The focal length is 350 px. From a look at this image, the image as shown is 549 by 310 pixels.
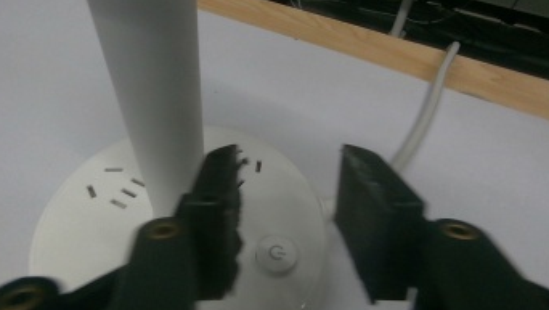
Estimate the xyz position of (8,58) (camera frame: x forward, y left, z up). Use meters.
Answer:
(0.247, 0.198, 0.072)

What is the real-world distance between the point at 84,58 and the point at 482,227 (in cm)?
28.3

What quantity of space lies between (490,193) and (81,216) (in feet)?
0.69

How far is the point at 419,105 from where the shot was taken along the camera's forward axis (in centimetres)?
25.3

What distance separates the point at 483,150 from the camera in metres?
0.23

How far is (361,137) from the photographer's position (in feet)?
0.74

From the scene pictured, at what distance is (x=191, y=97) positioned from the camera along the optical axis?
0.09 meters

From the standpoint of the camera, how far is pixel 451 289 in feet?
0.19

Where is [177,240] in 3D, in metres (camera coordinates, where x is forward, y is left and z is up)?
(0.067, 0.019, -0.017)

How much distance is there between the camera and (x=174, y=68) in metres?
0.08

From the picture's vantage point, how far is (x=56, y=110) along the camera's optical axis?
0.706 ft

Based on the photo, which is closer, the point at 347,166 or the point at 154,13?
the point at 154,13

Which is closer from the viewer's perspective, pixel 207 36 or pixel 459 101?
pixel 459 101

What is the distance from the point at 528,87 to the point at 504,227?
0.19m

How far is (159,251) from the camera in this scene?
6.3cm

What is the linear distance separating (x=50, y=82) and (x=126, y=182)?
0.463 feet

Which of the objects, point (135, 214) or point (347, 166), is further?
point (135, 214)
